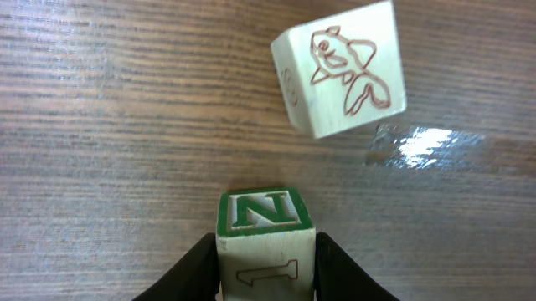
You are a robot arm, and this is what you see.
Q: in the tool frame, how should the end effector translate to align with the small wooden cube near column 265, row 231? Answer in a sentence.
The offset is 0.0 cm to the left and 1.4 cm up.

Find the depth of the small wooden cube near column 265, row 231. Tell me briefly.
About 8.3 cm from the camera.

